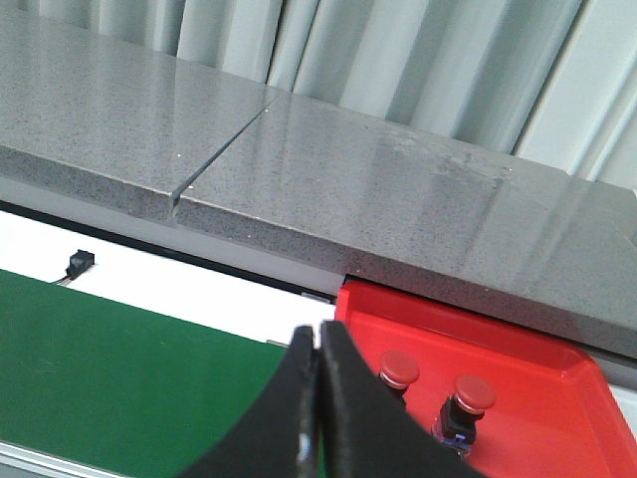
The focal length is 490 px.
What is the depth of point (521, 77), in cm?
107.9
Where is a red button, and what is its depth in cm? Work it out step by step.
Position in the image: (399, 367)
Opposite edges: (380, 367), (418, 367)
Span in the image = 418 - 380 = 38 px
True span ~ 3.5 cm
Depth = focal length * true span / span in the image = 490 * 3.5 / 38 = 45.1 cm
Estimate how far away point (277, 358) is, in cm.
42.1
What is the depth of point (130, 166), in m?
0.61
